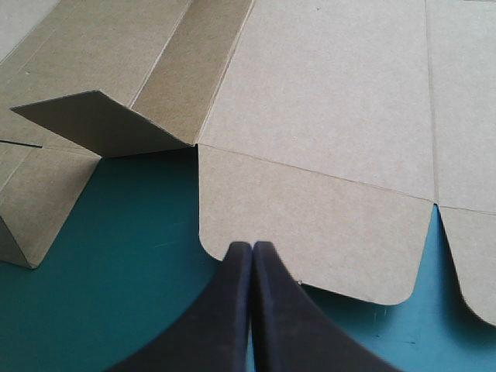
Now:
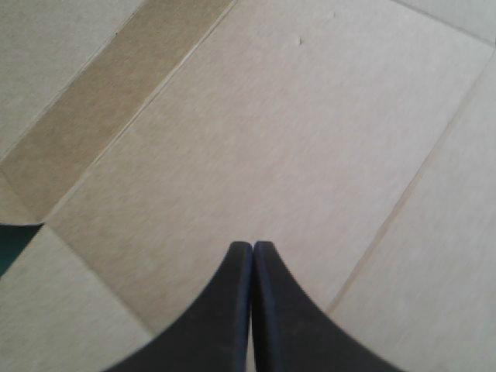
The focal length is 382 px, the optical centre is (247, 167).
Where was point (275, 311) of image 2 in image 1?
on the gripper
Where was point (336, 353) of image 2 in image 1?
on the gripper
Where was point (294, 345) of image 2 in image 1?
on the gripper
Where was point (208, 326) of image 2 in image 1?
on the gripper
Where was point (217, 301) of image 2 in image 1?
on the gripper
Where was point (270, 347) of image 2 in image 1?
on the gripper
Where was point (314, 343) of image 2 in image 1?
on the gripper
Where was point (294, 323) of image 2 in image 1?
on the gripper
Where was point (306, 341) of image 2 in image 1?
on the gripper
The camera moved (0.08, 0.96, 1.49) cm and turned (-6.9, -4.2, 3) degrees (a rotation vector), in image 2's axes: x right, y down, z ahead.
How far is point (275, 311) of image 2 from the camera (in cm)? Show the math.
Match in image 1: it moves with the camera, so can't triangulate
Depth by eye ≈ 8.0 cm
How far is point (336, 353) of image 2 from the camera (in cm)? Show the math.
Match in image 1: it moves with the camera, so can't triangulate
Depth by eye ≈ 6.5 cm
